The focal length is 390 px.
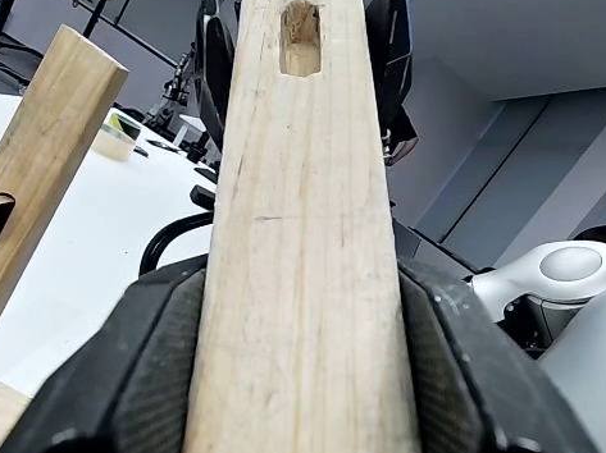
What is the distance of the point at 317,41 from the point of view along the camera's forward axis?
12.1 cm

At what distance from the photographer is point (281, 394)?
0.068 meters

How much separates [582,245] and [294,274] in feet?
0.976

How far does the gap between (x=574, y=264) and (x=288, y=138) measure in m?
0.274

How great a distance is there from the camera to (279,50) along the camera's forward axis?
11.2 centimetres

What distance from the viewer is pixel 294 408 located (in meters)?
0.067

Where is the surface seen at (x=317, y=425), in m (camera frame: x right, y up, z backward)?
(0.002, -0.035, -0.065)

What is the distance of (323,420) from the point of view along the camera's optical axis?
0.066m

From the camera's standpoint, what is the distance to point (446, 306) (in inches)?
2.55

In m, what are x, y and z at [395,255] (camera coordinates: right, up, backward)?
(0.020, -0.006, -0.082)

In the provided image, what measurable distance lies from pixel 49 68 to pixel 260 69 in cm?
15.6

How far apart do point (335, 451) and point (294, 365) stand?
0.052 ft

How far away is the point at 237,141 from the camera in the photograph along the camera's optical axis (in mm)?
98

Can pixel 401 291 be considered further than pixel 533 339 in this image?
No

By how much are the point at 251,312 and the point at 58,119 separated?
0.194m

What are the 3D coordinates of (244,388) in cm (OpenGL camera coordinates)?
(-1.0, -2.9, -6.8)

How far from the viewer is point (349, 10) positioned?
0.120 m

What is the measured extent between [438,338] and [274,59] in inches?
3.40

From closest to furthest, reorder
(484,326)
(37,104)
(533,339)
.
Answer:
(484,326) < (37,104) < (533,339)

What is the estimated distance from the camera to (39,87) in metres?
0.208

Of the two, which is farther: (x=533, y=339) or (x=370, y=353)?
(x=533, y=339)

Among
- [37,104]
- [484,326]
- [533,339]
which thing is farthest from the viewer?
[533,339]
